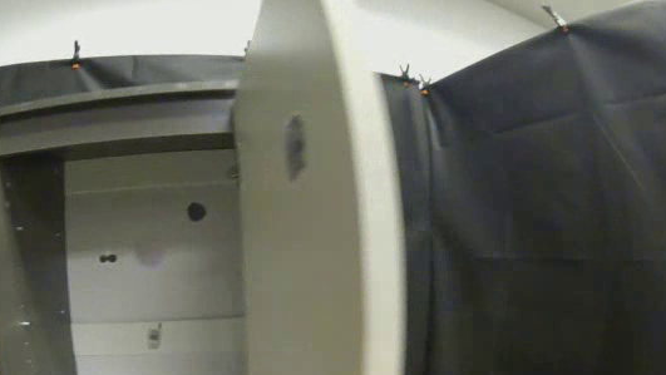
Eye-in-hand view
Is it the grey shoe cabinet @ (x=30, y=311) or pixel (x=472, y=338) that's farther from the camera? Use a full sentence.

In terms of distance to the camera, between the grey shoe cabinet @ (x=30, y=311) and pixel (x=472, y=338) the larger belongs to pixel (x=472, y=338).

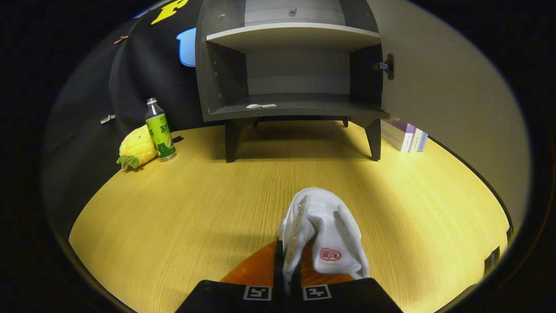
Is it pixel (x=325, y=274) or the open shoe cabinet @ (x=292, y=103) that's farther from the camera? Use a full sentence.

In terms of distance to the camera, between pixel (x=325, y=274) and the open shoe cabinet @ (x=292, y=103) the larger belongs to the open shoe cabinet @ (x=292, y=103).

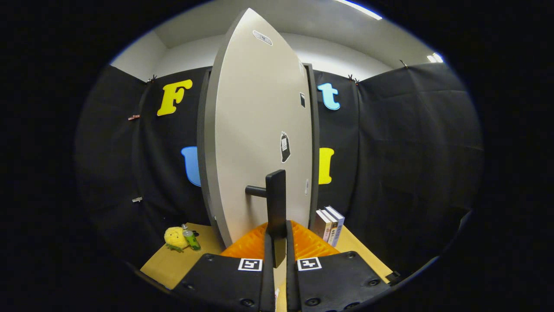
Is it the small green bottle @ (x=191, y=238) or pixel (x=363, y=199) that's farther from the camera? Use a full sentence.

In terms of distance to the camera, between the small green bottle @ (x=191, y=238) and pixel (x=363, y=199) the larger belongs to pixel (x=363, y=199).

